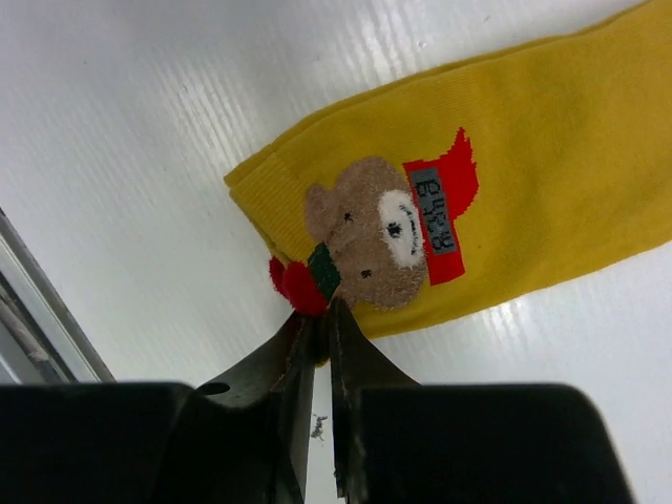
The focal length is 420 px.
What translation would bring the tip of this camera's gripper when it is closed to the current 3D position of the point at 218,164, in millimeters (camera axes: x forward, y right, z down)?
(4, -39, -53)

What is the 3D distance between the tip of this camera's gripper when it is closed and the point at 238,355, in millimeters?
50

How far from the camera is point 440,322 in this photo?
0.152m

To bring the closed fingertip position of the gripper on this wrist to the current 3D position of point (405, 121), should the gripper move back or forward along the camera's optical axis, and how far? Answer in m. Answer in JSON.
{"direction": "back", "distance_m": 0.021}

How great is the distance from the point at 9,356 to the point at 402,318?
176mm

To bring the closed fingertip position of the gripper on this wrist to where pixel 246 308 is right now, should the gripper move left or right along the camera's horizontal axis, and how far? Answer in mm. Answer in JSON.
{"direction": "left", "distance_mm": 32}

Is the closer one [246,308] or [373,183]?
[373,183]

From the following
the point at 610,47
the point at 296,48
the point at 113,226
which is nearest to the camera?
the point at 610,47

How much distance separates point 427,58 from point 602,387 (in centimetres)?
14.4

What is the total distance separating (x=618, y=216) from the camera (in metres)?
0.133

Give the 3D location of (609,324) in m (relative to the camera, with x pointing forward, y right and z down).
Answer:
(0.158, 0.104, 0.027)

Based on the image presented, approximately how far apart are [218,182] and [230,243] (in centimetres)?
2.4

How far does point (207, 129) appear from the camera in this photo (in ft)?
0.493

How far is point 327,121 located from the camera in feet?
0.430

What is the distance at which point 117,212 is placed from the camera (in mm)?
162

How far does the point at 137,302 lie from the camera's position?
17.2 cm

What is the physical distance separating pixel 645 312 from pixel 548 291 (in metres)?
0.037

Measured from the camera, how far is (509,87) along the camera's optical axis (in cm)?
12.4

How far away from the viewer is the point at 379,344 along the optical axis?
167 mm

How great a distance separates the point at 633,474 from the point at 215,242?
0.199 metres

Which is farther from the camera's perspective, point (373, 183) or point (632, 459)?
point (632, 459)

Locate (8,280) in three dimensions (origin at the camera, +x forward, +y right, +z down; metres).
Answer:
(0.175, -0.140, 0.011)

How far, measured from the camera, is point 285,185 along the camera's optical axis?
13.6 centimetres

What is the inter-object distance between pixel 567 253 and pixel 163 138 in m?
0.149

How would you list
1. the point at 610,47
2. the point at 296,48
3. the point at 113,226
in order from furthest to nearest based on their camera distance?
the point at 113,226, the point at 296,48, the point at 610,47

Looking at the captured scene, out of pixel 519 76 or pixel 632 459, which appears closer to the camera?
pixel 519 76

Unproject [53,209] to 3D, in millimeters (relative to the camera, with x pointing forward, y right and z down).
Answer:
(164, -114, -18)
